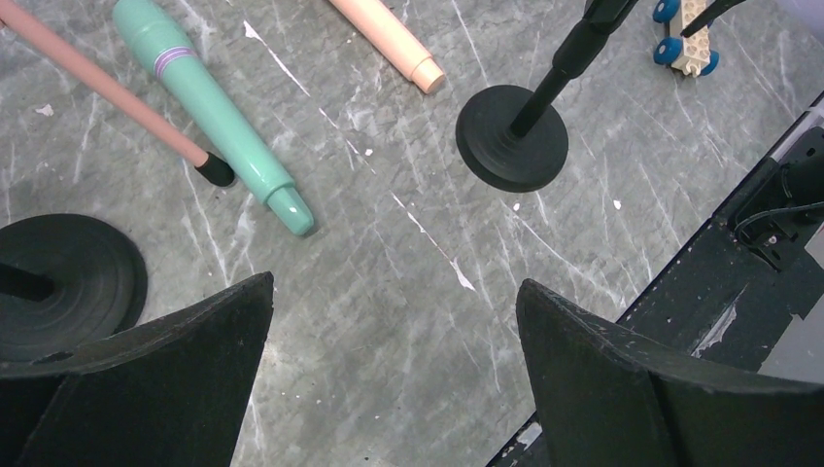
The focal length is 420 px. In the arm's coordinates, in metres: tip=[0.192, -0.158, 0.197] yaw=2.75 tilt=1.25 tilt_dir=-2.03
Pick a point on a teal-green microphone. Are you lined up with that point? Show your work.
Teal-green microphone: pixel (158, 43)
Spot straight below the gripper: (357, 342)
Gap right in the image ≈ -0.168 m
Gap up in the image ≈ 0.216 m
Image right, in the arm's axes = (cos(yaw), sin(yaw)) = (cos(2.75), sin(2.75)) = (-0.924, 0.382)
Image up, in the arm's axes = (-sin(yaw), cos(yaw)) = (-0.382, -0.924)
Move = gap right × image right + gap up × image up = -0.168 × (-0.924, 0.382) + 0.216 × (-0.382, -0.924) = (0.073, -0.264) m
Target = tip + move = (0.192, -0.158) + (0.073, -0.264) = (0.265, -0.422) m
Length of the move = √(0.073² + (-0.264)²) = 0.274 m
Lined up (within 0.02 m)? 0.274 ≥ 0.02, so no
